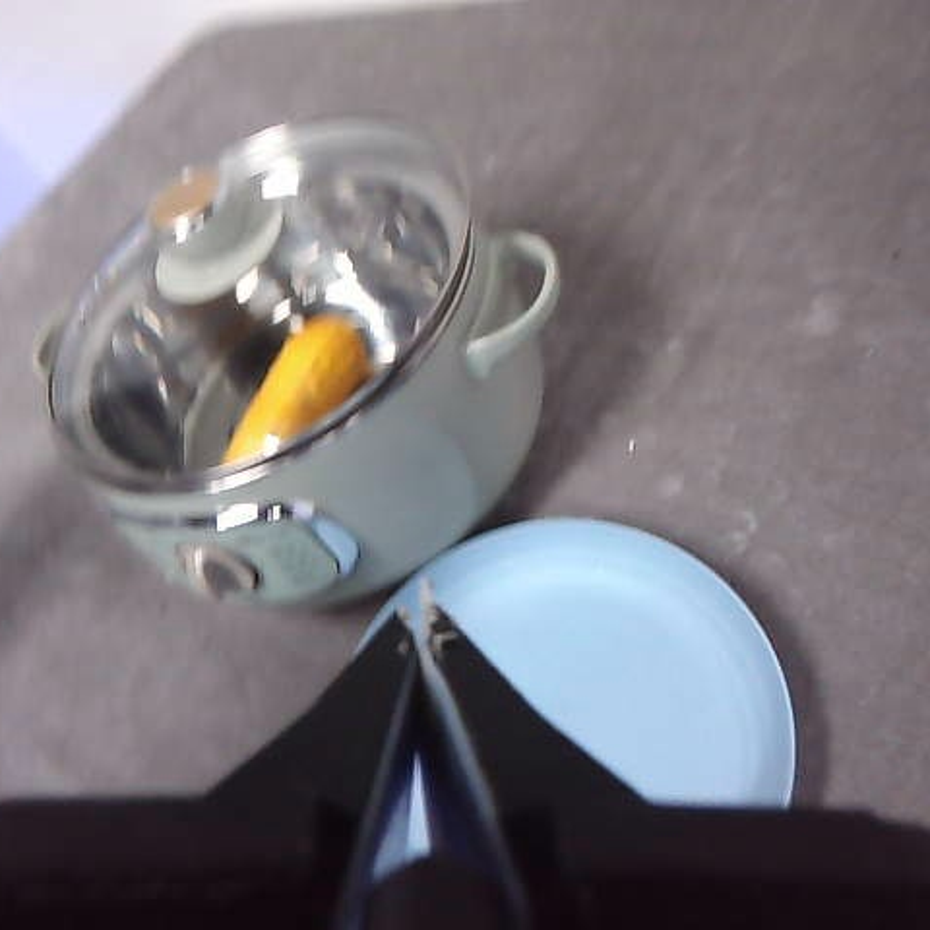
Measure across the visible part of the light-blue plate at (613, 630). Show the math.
Real size ≈ 17.6 cm
Edge pixels: (451, 548), (794, 750)
Size in the image = √((794 − 451)² + (750 − 548)²) = 398 px
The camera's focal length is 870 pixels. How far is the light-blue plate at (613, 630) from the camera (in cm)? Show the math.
Depth = focal length × real size / size in the image = 870 × 17.6 / 398 = 38.5 cm
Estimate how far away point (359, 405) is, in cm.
36.8
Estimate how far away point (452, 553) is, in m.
0.437
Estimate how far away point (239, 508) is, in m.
0.381
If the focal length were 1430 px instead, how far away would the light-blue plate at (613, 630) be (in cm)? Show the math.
Depth = focal length × real size / size in the image = 1430 × 17.6 / 398 = 63.2 cm
